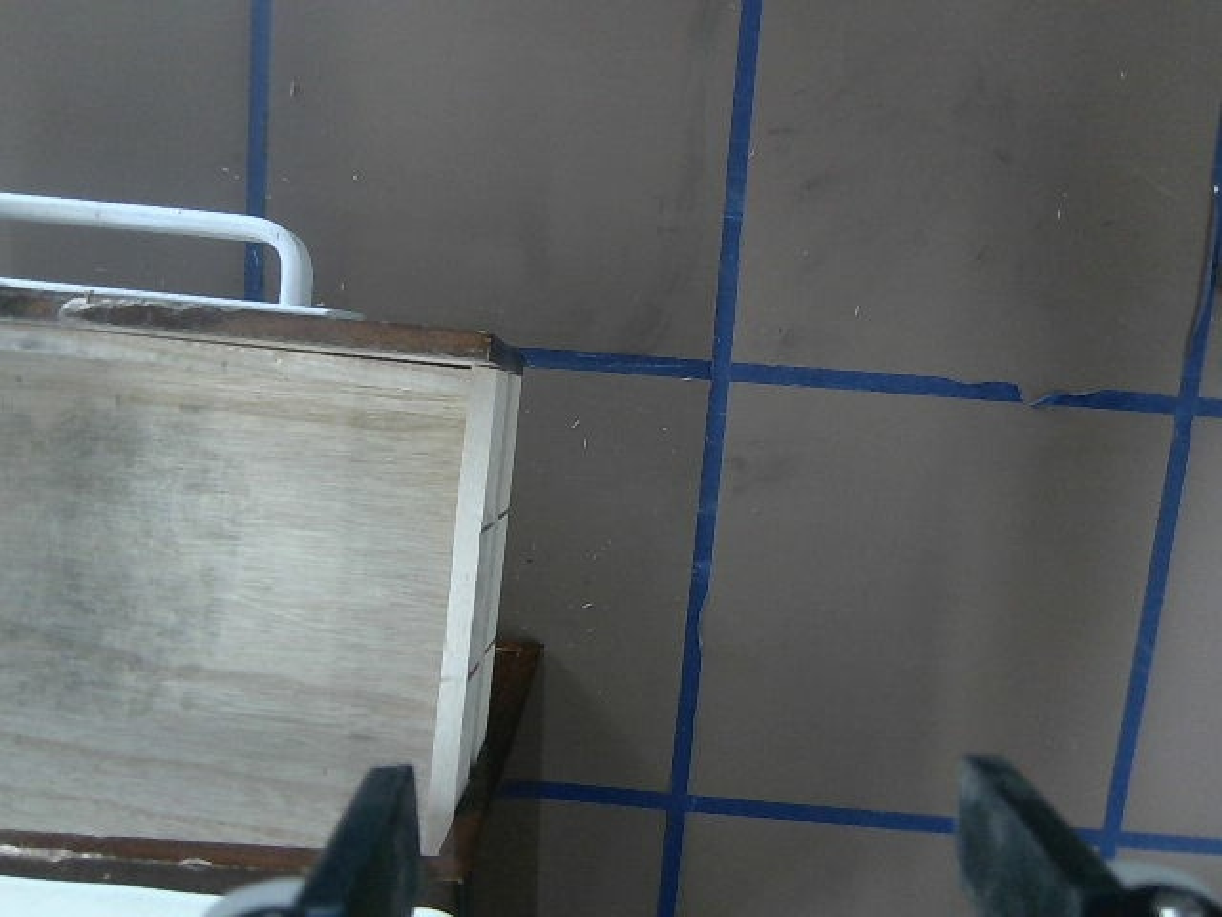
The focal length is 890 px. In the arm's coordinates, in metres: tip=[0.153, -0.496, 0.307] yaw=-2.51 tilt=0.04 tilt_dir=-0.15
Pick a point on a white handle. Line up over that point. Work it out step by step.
White handle: pixel (31, 209)
Going straight down, the gripper lands at: (659, 524)
Offset right in the picture: about -0.229 m
Offset up in the picture: about 0.144 m
Picture right, in the arm's axes = (cos(yaw), sin(yaw)) = (cos(-2.51), sin(-2.51)) = (-0.807, -0.590)
Picture up, in the arm's axes = (-sin(yaw), cos(yaw)) = (0.590, -0.807)
Move = offset right * picture right + offset up * picture up = -0.229 * (-0.807, -0.590) + 0.144 * (0.590, -0.807) = (0.270, 0.019) m
Target = tip + move = (0.153, -0.496) + (0.270, 0.019) = (0.423, -0.477) m
Distance to move = sqrt(0.270^2 + 0.019^2) = 0.271 m
Already lined up (within 0.02 m)? 0.271 >= 0.02, so no
